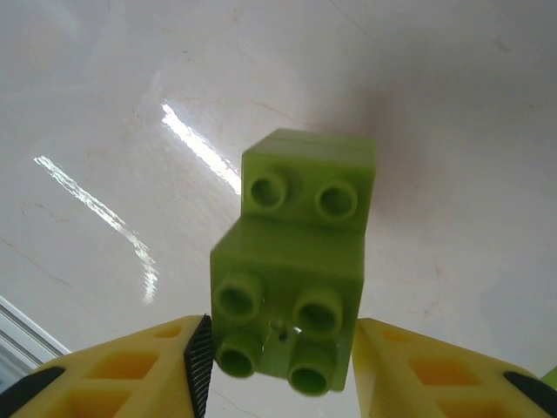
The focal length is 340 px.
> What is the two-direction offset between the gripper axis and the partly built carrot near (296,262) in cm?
Right: 0.3 centimeters / up: 2.4 centimeters
